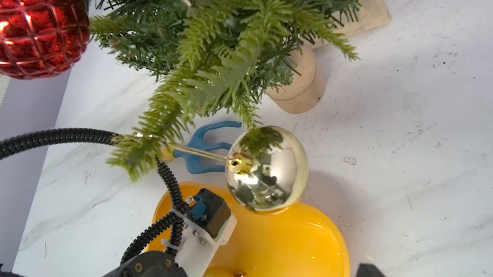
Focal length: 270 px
I'd like the distance from the camera to the red faceted bauble located at (18,22).
13.1 centimetres.
How wide is the shiny gold bauble located at (267,170), so I know how far to open the claw?
6.1 centimetres.
how far away is the shiny gold bauble located at (267,170) from the camera in this shot
18.8 centimetres.
Could you tell me how far apart the red faceted bauble located at (18,22) and the shiny gold bauble located at (267,170) really are?
15.4 centimetres.
